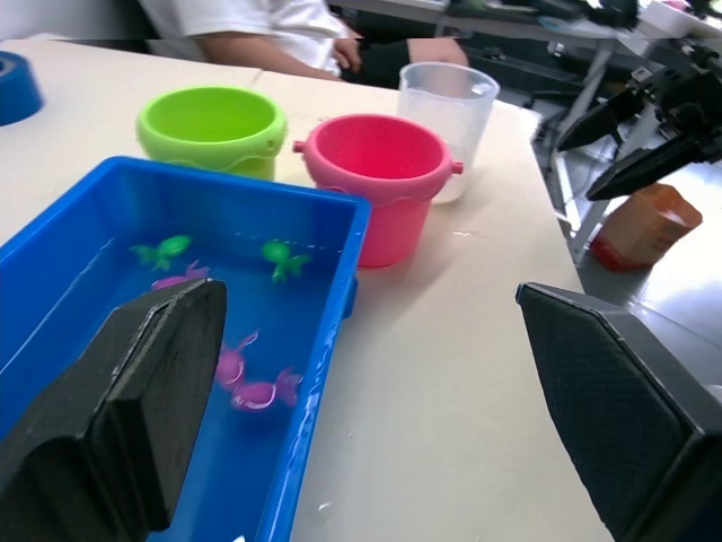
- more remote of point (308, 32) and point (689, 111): point (308, 32)
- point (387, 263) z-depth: 383 mm
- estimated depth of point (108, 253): 323 mm
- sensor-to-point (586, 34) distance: 1067 mm
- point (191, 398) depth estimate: 77 mm
